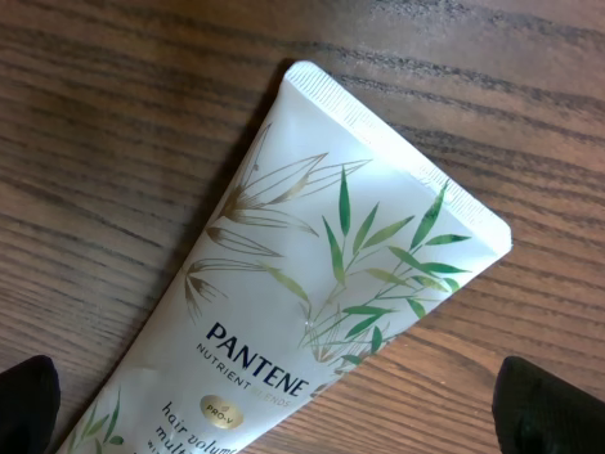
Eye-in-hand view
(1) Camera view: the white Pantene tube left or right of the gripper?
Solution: right
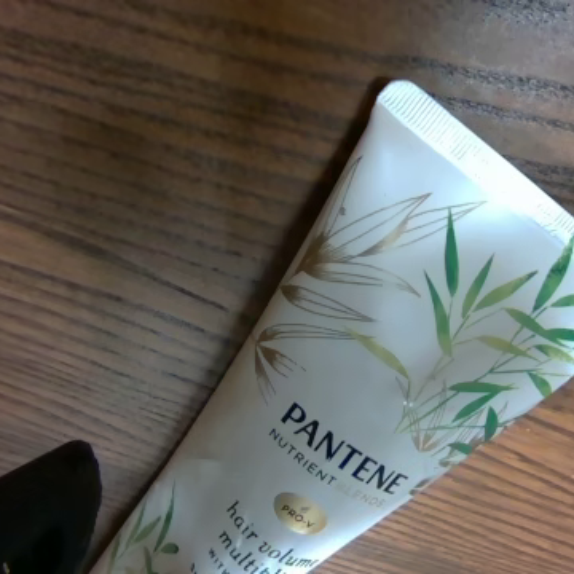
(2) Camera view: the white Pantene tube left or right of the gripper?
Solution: right
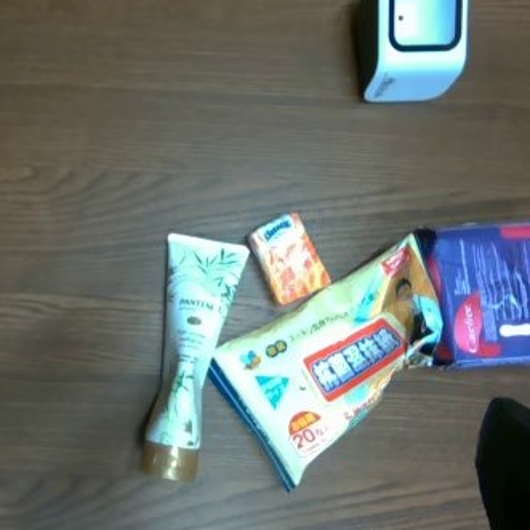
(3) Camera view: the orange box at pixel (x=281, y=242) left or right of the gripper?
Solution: right
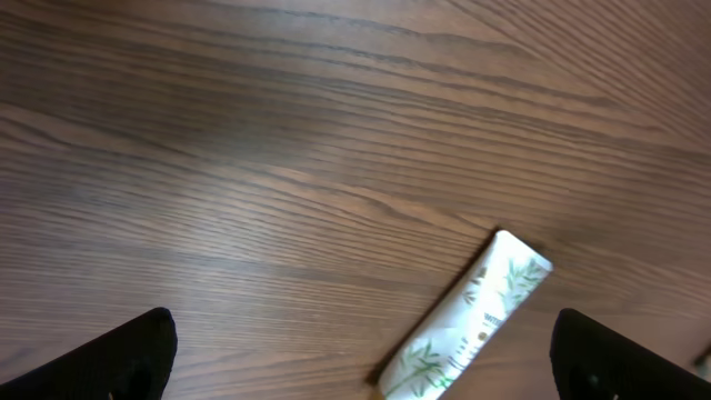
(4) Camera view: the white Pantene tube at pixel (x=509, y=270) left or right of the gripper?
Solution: right
